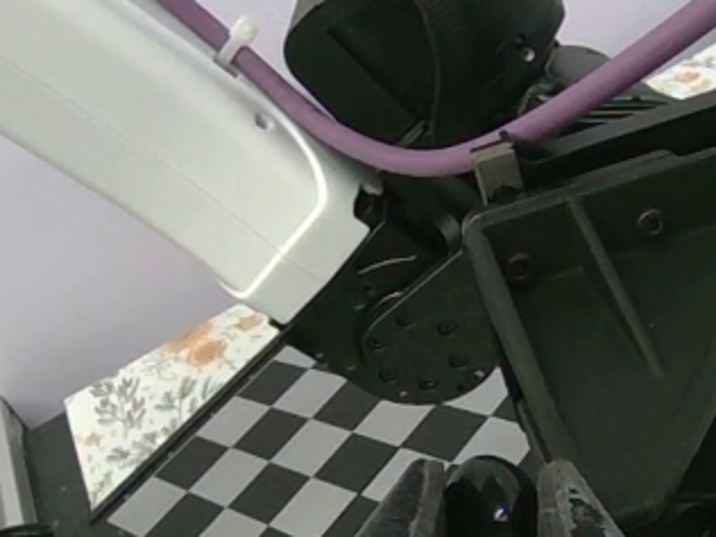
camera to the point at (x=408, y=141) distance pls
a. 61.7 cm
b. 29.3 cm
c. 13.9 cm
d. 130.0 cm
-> b.
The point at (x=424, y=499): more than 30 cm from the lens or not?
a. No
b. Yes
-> a.
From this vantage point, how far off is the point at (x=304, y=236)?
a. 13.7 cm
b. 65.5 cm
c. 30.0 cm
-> c.
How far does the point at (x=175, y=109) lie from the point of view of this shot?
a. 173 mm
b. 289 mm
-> b.
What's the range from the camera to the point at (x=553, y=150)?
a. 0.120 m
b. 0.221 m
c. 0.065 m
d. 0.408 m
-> b.
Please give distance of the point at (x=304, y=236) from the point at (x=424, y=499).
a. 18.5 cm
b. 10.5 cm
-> a.
